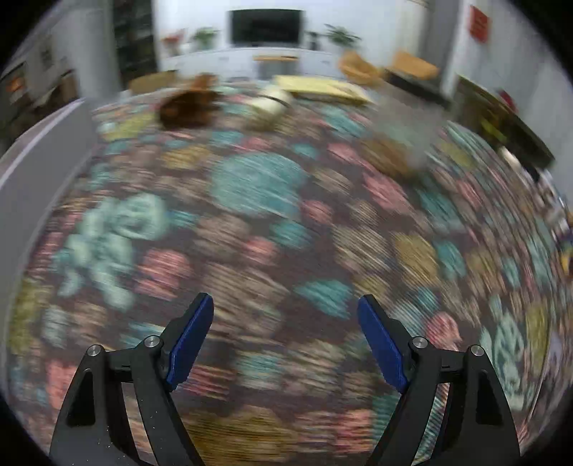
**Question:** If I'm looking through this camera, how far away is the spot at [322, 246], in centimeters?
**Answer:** Roughly 16.8 centimeters from the viewpoint.

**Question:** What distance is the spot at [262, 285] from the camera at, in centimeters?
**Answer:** I'd say 14.6 centimeters.

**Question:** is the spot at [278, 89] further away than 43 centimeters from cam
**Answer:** no

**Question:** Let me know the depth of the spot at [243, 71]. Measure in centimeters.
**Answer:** About 204.3 centimeters.

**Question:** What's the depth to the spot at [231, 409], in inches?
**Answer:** It's roughly 3.8 inches from the lens.

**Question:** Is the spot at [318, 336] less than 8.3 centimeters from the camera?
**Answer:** no

